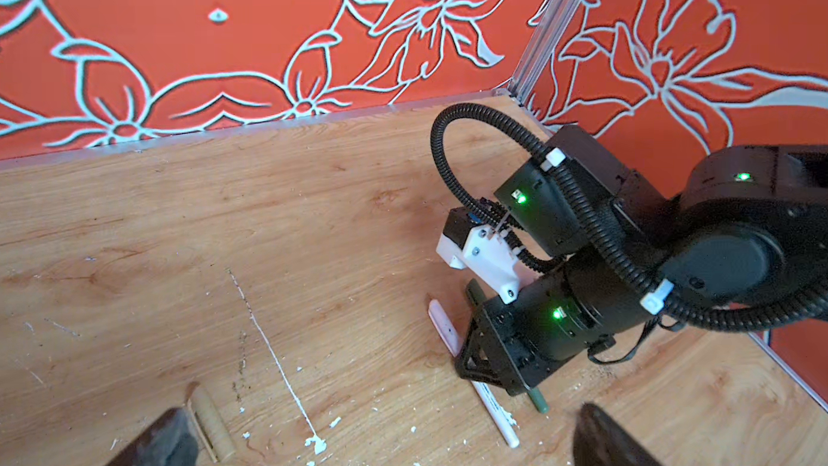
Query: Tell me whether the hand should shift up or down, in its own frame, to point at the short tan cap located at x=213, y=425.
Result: Down.
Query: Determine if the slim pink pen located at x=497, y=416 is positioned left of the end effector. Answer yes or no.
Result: No.
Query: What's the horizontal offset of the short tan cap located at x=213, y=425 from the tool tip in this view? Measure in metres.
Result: Left: 0.125 meters.
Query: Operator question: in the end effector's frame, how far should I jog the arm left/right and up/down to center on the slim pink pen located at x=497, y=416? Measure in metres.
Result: Right: 0.114 meters, down: 0.247 meters.
